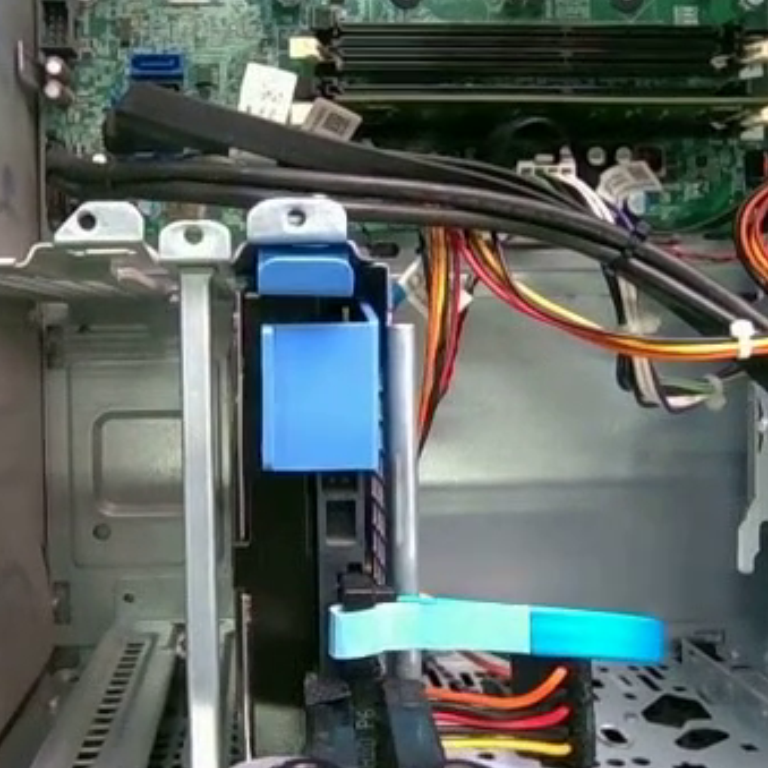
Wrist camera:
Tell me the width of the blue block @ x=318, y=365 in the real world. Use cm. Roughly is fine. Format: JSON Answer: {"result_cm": 2}
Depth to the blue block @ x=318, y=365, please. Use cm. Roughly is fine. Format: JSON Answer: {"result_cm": 16}
